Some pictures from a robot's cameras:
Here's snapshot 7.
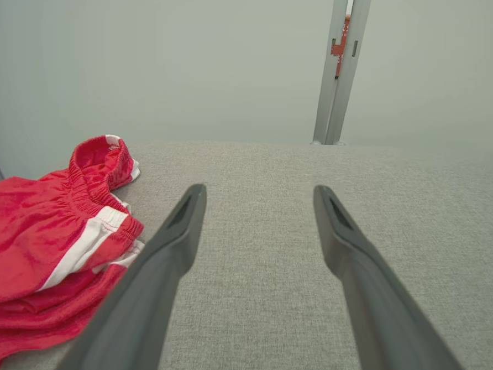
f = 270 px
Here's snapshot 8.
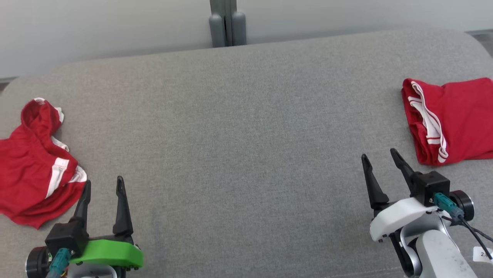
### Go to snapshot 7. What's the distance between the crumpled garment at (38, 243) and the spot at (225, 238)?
Around 5.6 inches, point to point.

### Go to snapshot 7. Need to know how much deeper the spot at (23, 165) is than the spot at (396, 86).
My estimate is 6.4 inches.

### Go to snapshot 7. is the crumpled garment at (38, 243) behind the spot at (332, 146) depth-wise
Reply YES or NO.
NO

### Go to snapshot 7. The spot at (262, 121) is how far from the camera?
It's roughly 28.6 inches from the lens.

